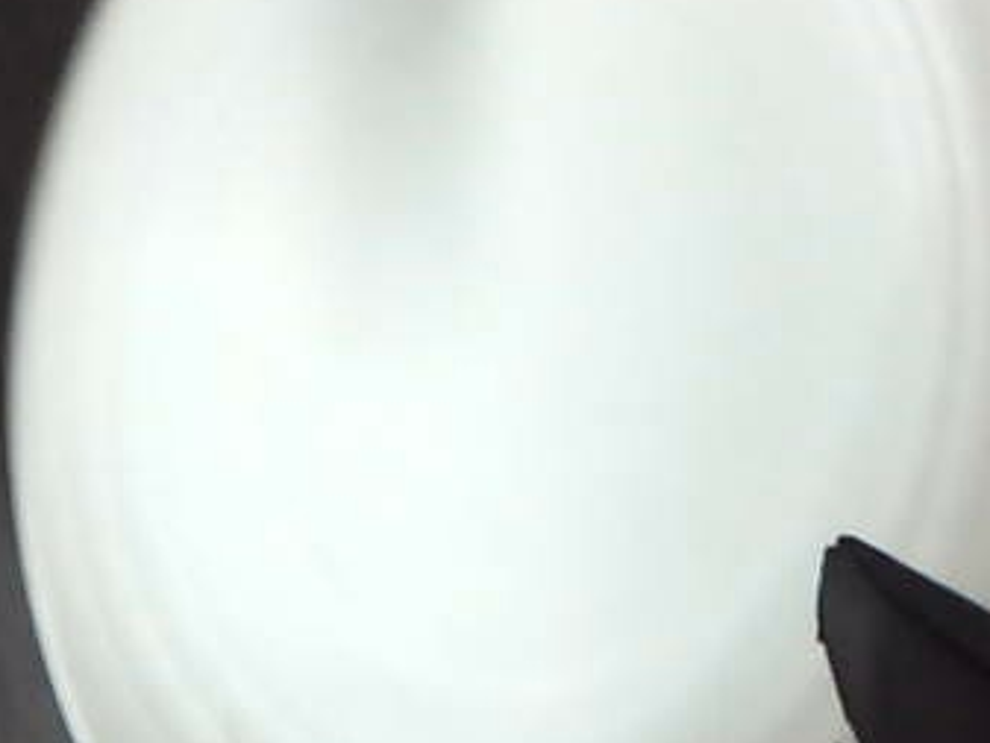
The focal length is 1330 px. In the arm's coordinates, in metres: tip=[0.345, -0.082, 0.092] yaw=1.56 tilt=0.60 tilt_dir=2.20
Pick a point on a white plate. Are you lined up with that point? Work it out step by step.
White plate: at (544, 292)
Going straight down, the gripper lands at: (123, 482)
Gap right in the picture ≈ 0.075 m
Gap up in the picture ≈ 0.023 m
Picture right, in the arm's axes = (cos(yaw), sin(yaw)) = (cos(1.56), sin(1.56)) = (0.011, 1.000)
Picture up, in the arm's axes = (-sin(yaw), cos(yaw)) = (-1.000, 0.011)
Move = gap right × picture right + gap up × picture up = 0.075 × (0.011, 1.000) + 0.023 × (-1.000, 0.011) = (-0.022, 0.075) m
Target = tip + move = (0.345, -0.082) + (-0.022, 0.075) = (0.323, -0.007) m
Distance to move = √((-0.022)² + 0.075²) = 0.078 m
Lined up (within 0.02 m)? 0.078 ≥ 0.02, so no
